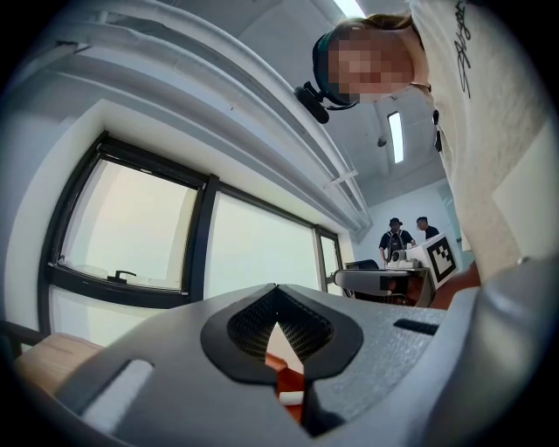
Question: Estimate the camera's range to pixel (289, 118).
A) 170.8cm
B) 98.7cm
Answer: A)

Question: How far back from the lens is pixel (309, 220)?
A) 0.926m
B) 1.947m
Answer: B)

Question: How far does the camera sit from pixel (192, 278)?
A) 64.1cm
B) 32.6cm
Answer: A)

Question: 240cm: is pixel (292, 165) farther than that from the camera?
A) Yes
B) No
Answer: B)

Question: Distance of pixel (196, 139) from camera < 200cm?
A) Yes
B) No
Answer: A)

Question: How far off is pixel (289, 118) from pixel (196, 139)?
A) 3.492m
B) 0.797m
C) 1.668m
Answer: C)

